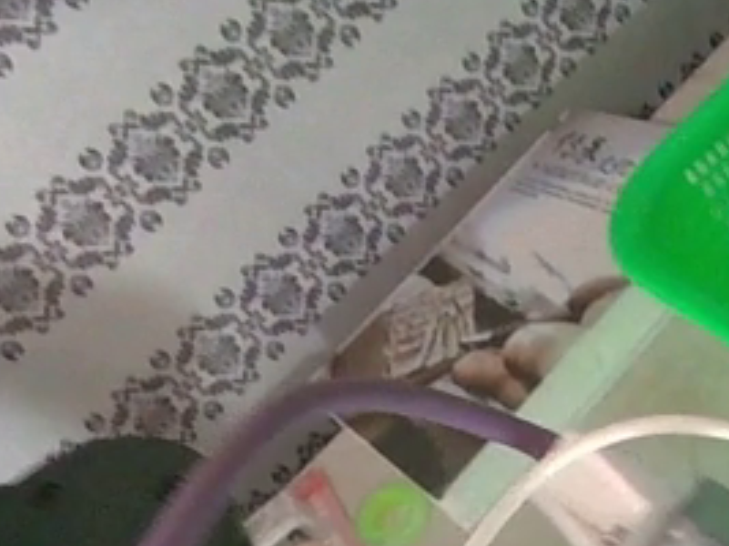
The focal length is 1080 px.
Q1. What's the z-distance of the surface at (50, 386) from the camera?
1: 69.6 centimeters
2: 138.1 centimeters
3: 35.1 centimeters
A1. 1

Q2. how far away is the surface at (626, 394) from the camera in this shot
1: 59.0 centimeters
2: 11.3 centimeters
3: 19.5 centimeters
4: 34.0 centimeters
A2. 1

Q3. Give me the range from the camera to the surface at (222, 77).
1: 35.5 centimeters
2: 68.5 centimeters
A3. 2

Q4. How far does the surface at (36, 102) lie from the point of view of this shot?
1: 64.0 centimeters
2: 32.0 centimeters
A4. 1

